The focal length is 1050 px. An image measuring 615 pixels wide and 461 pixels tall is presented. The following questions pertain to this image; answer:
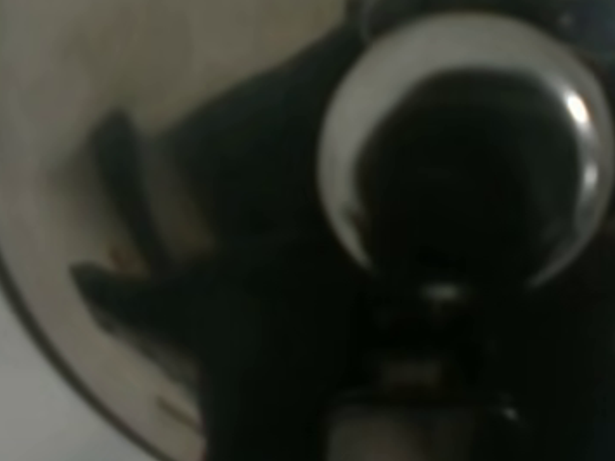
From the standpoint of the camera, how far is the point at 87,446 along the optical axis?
0.188 meters

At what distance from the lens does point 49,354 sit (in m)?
0.180

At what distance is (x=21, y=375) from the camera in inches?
7.26

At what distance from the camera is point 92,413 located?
18.6 centimetres

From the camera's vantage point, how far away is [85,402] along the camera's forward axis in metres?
0.183
